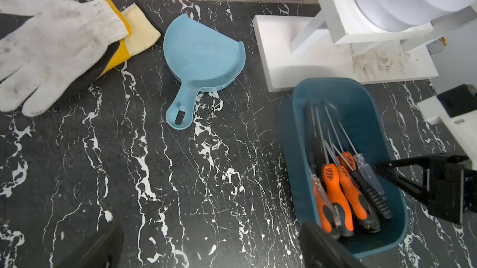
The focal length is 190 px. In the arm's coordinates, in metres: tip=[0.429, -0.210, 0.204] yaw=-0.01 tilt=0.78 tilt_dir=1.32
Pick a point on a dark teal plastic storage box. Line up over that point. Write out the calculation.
Dark teal plastic storage box: pixel (341, 92)
Going straight down, the gripper lands at: (183, 201)
Gap right in the image ≈ 0.270 m
Gap up in the image ≈ 0.171 m
Image right, in the arm's axes = (cos(yaw), sin(yaw)) = (cos(-0.01), sin(-0.01)) = (1.000, -0.010)
Image up, in the arm's axes = (-sin(yaw), cos(yaw)) = (0.010, 1.000)
Move = gap right × image right + gap up × image up = 0.270 × (1.000, -0.010) + 0.171 × (0.010, 1.000) = (0.272, 0.168) m
Goal = tip + move = (0.429, -0.210) + (0.272, 0.168) = (0.701, -0.042) m
Distance to move = √(0.272² + 0.168²) = 0.320 m
Lined up before moving (within 0.02 m)? 0.320 ≥ 0.02, so no
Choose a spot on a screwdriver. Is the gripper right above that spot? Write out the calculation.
Screwdriver: pixel (365, 170)
Going straight down, the gripper lands at: (183, 201)
Gap right in the image ≈ 0.294 m
Gap up in the image ≈ 0.043 m
Image right, in the arm's axes = (cos(yaw), sin(yaw)) = (cos(-0.01), sin(-0.01)) = (1.000, -0.010)
Image up, in the arm's axes = (-sin(yaw), cos(yaw)) = (0.010, 1.000)
Move = gap right × image right + gap up × image up = 0.294 × (1.000, -0.010) + 0.043 × (0.010, 1.000) = (0.294, 0.040) m
Goal = tip + move = (0.429, -0.210) + (0.294, 0.040) = (0.723, -0.170) m
Distance to move = √(0.294² + 0.040²) = 0.297 m
Lined up (within 0.02 m)? 0.297 ≥ 0.02, so no
